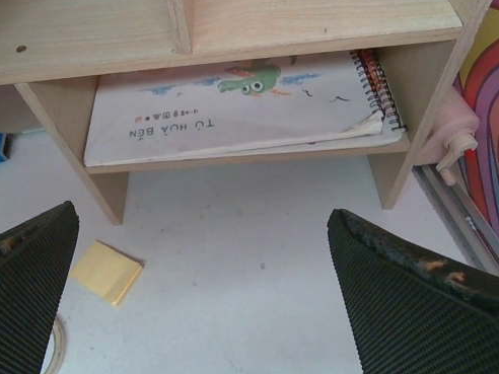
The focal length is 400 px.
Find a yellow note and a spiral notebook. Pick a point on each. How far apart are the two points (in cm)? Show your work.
Yellow note: at (105, 271), depth: about 46.0 cm
Spiral notebook: at (228, 107), depth: about 39.6 cm
Gap across the image: about 22.4 cm
Depth gap = 46.0 - 39.6 = 6.4 cm
Distance = sqrt(gap across the image^2 + depth gap^2) = sqrt(22.4^2 + 6.4^2) = 23.3 cm
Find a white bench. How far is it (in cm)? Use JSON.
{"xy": [250, 255], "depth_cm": 45.4}
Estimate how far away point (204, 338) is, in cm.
41.0
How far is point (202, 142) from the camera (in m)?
0.379
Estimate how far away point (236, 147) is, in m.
0.372
